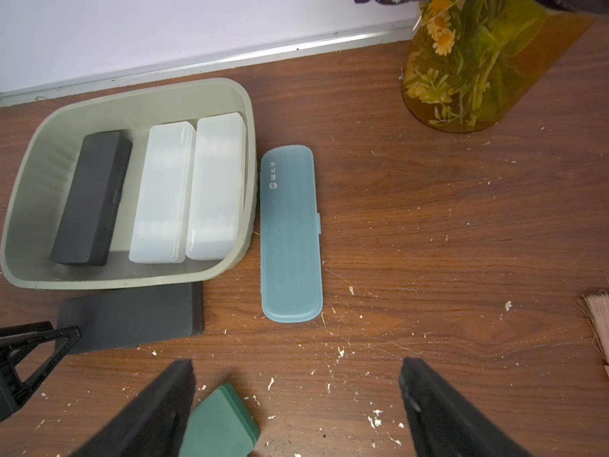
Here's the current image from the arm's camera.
Q: Could the robot's hand more easily wrap fully around the shallow grey-green plastic storage box at (131, 111) than around the teal case at (291, 281)?
A: No.
Q: If both were equally far from the lens, would the shallow grey-green plastic storage box at (131, 111) block less of the view behind it than the teal case at (291, 281)?
A: No.
